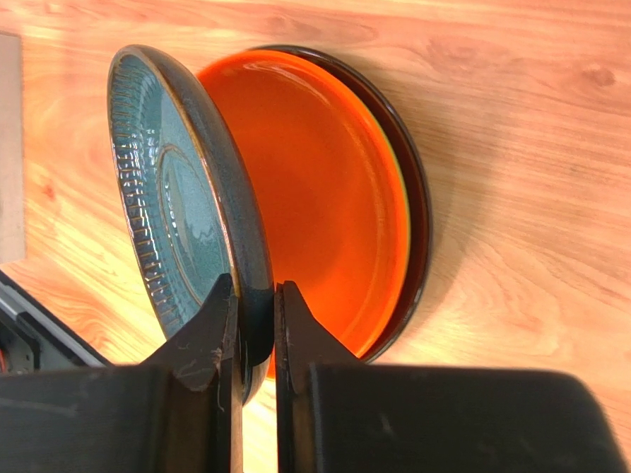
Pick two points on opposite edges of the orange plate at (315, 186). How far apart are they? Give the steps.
Physical span ≈ 12.1 cm
Opposite edges: (272, 51), (379, 336)
Apparent span = sqrt((379 - 272)^2 + (336 - 51)^2) = 304 px
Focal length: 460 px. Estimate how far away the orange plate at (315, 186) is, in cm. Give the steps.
Depth = focal length * physical span / apparent span = 460 * 12.1 / 304 = 18.3 cm
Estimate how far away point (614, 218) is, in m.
0.151
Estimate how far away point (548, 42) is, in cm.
15.4
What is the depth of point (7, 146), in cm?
38.8
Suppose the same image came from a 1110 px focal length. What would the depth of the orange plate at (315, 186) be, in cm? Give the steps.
Depth = focal length * physical span / apparent span = 1110 * 12.1 / 304 = 44.2 cm
